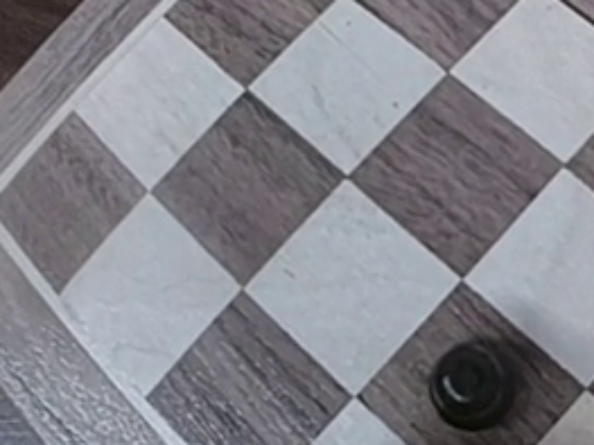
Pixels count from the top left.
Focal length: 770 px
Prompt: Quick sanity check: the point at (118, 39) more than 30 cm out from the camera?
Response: No.

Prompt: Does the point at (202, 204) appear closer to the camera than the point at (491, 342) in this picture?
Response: No.

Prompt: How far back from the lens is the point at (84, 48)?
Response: 17.7 cm.

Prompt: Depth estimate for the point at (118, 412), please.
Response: 15.0 cm.

